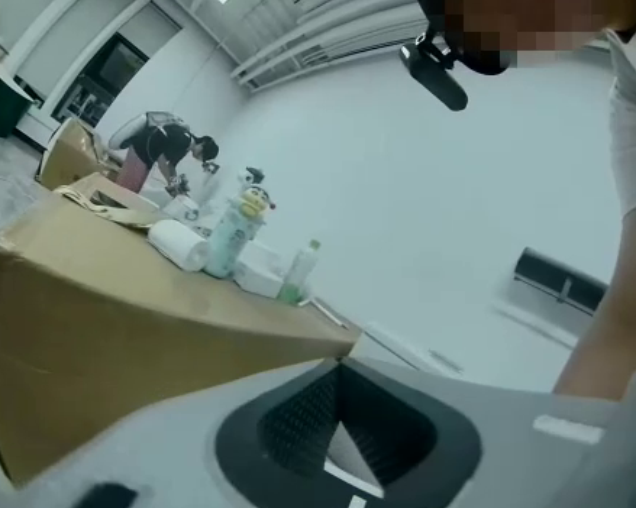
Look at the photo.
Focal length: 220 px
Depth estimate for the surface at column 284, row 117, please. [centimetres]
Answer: 184.8
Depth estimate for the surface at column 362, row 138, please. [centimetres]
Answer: 111.6
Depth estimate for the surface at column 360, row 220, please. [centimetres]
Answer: 91.1
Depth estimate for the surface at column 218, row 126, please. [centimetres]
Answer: 292.8
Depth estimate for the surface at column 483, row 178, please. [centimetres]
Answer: 65.5
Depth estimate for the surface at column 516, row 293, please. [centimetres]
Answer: 48.3
